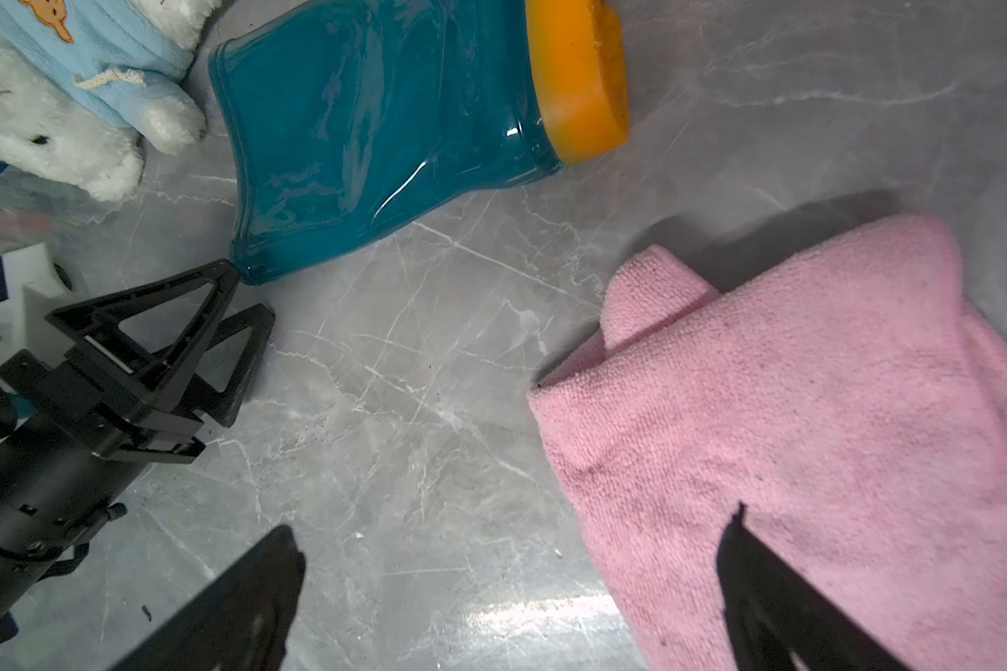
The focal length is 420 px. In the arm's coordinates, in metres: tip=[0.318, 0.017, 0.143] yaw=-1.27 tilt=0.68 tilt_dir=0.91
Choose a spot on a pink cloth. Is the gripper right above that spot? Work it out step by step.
Pink cloth: pixel (830, 397)
Spot straight below the gripper: (589, 449)
Error right in the image ~ 0.092 m
Error up in the image ~ 0.026 m
Image right, in the arm's axes = (cos(yaw), sin(yaw)) = (cos(-1.27), sin(-1.27)) = (0.296, -0.955)
Image up, in the arm's axes = (-sin(yaw), cos(yaw)) = (0.955, 0.296)
Move = error right * image right + error up * image up = 0.092 * (0.296, -0.955) + 0.026 * (0.955, 0.296) = (0.052, -0.080) m
Goal = tip + move = (0.318, 0.017) + (0.052, -0.080) = (0.370, -0.063) m
Distance to move = sqrt(0.052**2 + (-0.080)**2) = 0.095 m
Lined up (within 0.02 m)? 0.095 >= 0.02, so no
